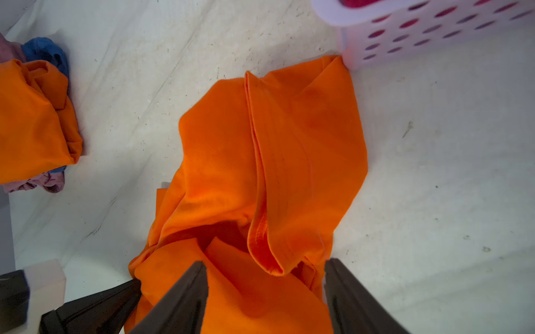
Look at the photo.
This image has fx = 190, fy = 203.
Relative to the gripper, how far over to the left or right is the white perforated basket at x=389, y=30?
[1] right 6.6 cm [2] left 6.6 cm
1
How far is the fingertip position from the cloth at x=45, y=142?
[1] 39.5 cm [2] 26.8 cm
1
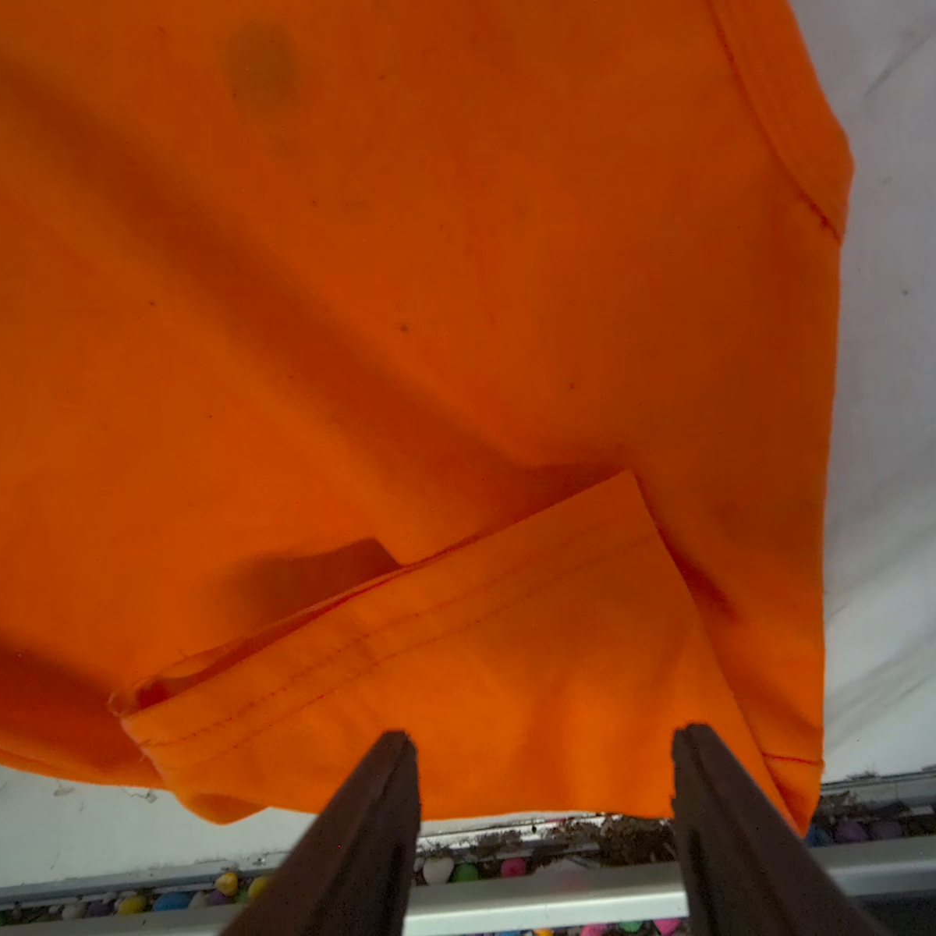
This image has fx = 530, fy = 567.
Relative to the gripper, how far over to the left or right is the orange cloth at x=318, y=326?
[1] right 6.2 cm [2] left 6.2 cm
2
